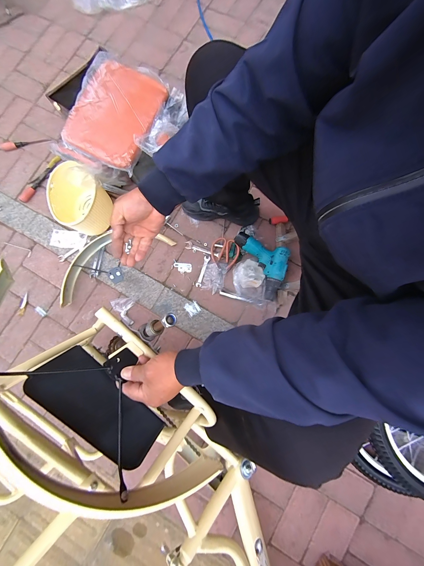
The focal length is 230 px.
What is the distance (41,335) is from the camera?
79.5 centimetres

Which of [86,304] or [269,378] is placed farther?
[86,304]

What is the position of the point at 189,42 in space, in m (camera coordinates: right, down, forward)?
(-0.097, -1.048, 1.004)

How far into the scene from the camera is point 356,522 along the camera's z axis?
0.656m

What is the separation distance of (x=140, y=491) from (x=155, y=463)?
0.055 meters

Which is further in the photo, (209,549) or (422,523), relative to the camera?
(422,523)

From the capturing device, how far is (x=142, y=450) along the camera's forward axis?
0.381 m

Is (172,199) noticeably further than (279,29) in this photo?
Yes

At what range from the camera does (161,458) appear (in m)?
0.386

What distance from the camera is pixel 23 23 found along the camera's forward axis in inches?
41.16

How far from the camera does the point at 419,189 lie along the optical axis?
0.189 meters

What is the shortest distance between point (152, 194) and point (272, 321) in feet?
1.022

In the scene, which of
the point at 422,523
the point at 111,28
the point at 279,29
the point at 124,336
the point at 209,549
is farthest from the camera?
the point at 111,28

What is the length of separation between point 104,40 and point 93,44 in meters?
0.054

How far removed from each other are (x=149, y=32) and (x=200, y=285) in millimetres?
1153

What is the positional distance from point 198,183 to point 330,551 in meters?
1.010

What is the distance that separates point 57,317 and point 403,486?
1.153m

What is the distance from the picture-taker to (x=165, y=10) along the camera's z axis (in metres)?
1.027

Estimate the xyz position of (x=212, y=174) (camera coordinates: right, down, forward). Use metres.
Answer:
(0.000, -0.177, 0.374)

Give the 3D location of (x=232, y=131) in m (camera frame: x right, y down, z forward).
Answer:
(0.030, -0.221, 0.337)

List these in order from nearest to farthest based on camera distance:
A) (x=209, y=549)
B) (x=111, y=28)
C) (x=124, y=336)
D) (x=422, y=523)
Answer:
(x=124, y=336) < (x=209, y=549) < (x=422, y=523) < (x=111, y=28)

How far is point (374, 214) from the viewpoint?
207 millimetres

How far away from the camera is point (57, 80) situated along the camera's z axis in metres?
1.018
